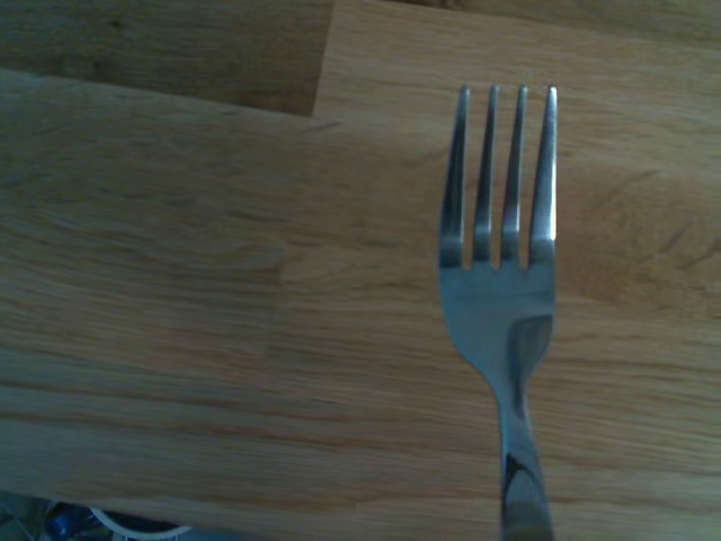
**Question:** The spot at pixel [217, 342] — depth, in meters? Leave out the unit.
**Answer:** 0.240

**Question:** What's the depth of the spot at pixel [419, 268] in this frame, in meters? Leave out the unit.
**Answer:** 0.243

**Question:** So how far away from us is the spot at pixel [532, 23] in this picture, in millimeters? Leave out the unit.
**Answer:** 258

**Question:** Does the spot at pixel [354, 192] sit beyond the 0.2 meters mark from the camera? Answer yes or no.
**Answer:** yes

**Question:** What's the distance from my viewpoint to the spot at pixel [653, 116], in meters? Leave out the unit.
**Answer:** 0.252

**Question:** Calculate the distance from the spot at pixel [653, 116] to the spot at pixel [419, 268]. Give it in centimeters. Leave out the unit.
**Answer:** 10.4

